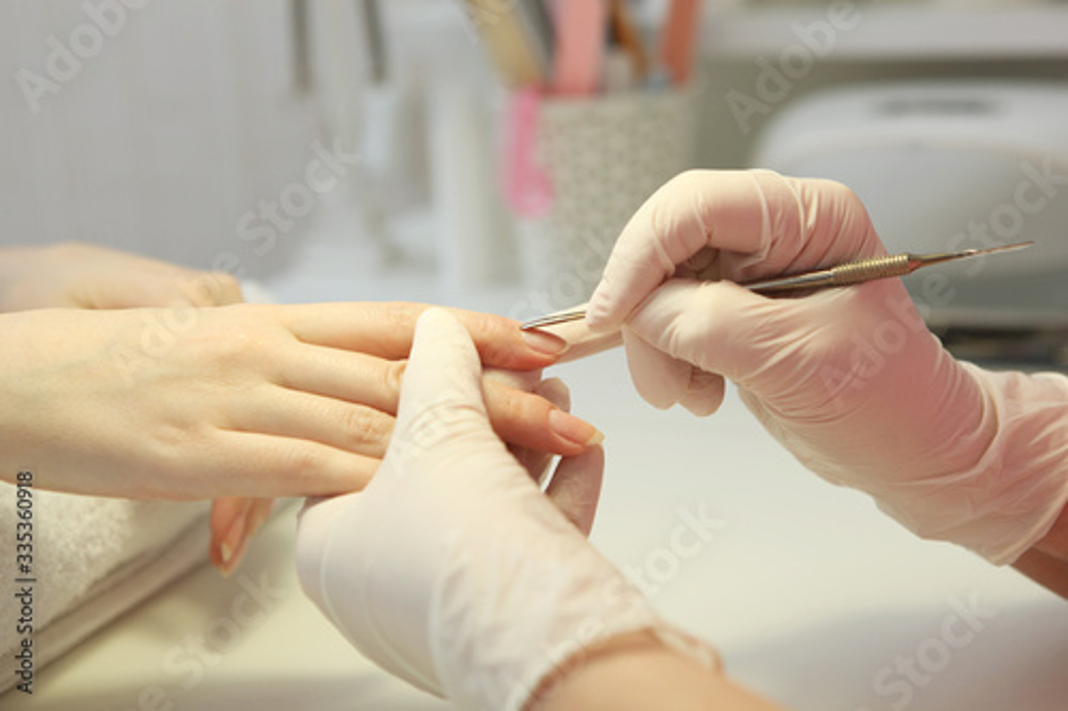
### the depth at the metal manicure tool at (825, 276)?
42.4cm

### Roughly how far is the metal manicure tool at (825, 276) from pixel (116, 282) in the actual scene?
23.5cm

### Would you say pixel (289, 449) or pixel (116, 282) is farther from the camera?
Pixel (116, 282)

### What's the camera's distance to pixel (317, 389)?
45.3cm

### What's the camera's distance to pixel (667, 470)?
55.1cm

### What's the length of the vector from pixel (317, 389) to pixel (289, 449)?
2.3cm

